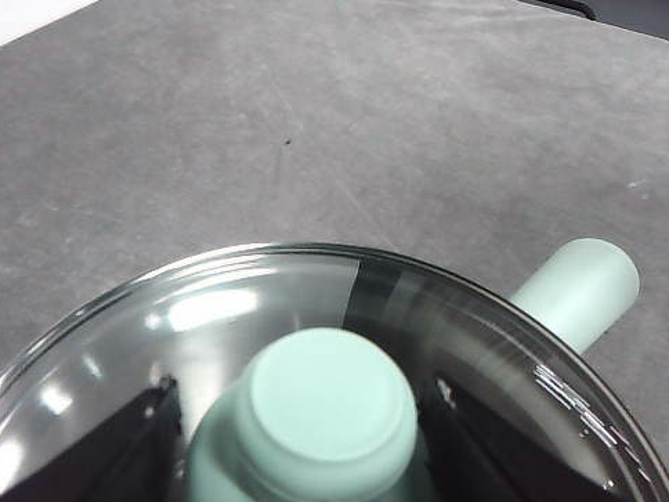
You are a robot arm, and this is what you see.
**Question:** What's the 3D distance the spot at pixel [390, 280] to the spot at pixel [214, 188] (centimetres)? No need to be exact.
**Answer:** 26 centimetres

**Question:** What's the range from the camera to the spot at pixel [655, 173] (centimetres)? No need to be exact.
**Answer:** 49 centimetres

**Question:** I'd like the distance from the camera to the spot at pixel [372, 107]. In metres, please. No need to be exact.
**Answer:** 0.52 metres

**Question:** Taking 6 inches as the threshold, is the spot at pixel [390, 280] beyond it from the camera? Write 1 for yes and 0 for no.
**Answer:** 1

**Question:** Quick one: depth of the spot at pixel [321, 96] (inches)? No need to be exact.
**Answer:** 21 inches

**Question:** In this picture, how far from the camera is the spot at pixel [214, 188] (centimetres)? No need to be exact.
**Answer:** 43 centimetres

